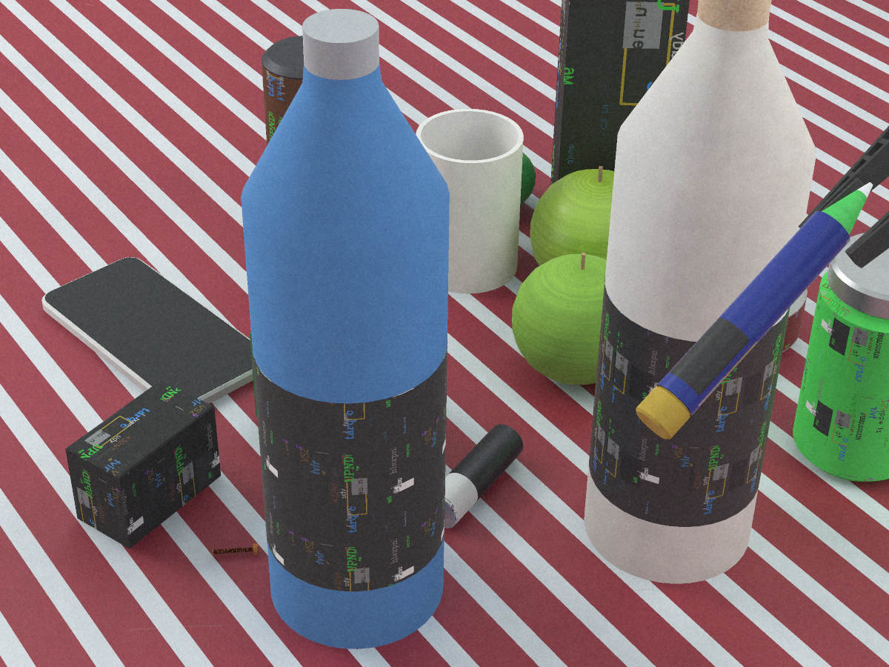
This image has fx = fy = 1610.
[request] Work out how far the bottle at column 350, row 348 is from the camera's viewpoint. (Unit: centimeters) Round it.
[reply] ~67 cm
[request] Can you tell how far the surface at column 18, row 182 is from the camera? (Unit: centimeters) Round it.
[reply] ~112 cm
[request] In this picture, how far from the camera is the mug at column 478, row 193? (Unit: centimeters) Round it.
[reply] ~98 cm
[request] Range to the surface at column 4, row 467? (Unit: centimeters) Round it.
[reply] ~89 cm
[request] From this vantage point, how far off is the battery at column 479, row 470? (Unit: centimeters) Round it.
[reply] ~86 cm
[request] what is distance of the surface at column 594, row 319 to the camera
(Unit: centimeters) Round it.
[reply] ~90 cm
[request] please estimate depth for the surface at column 514, row 214
(Unit: centimeters) Round it.
[reply] ~101 cm
